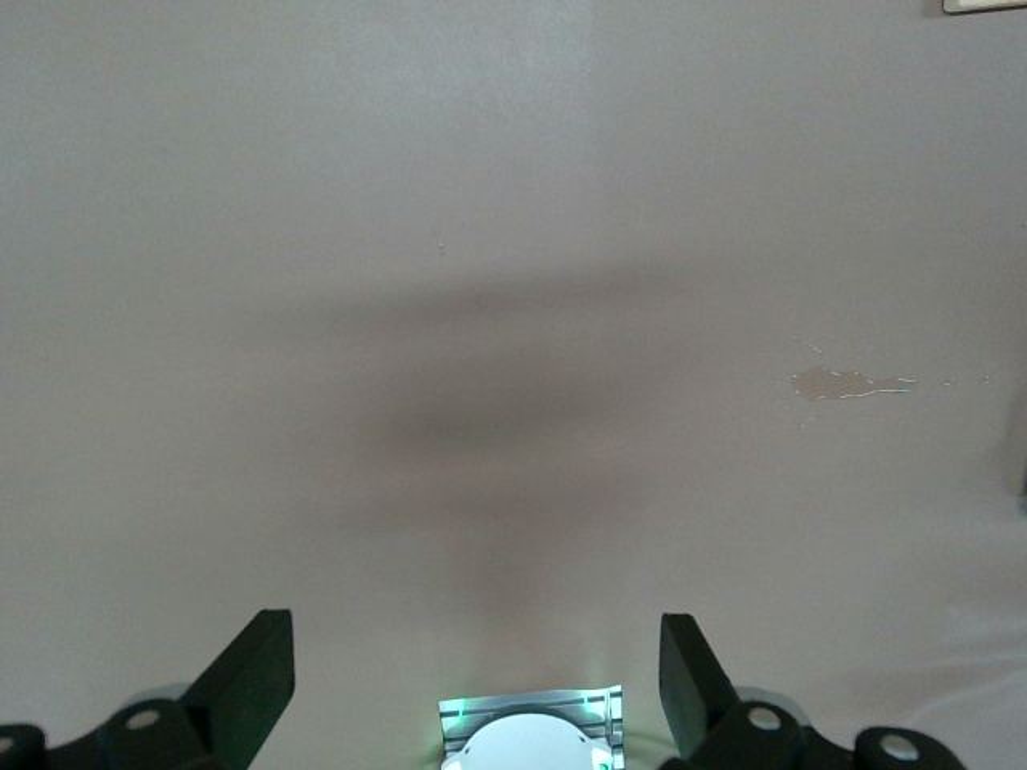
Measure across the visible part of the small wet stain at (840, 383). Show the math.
True span ≈ 11.3 cm
Opposite edges: (793, 383), (917, 383)
Span in the image = 917 - 793 = 124 px
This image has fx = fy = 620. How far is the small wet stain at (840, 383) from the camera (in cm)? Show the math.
Distance = focal length * true span / span in the image = 620 * 11.3 / 124 = 56.5 cm
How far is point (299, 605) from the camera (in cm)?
59.3
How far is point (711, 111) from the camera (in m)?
0.46
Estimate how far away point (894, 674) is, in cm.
66.6
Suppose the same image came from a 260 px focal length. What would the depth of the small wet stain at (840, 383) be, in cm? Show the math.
Distance = focal length * true span / span in the image = 260 * 11.3 / 124 = 23.7 cm
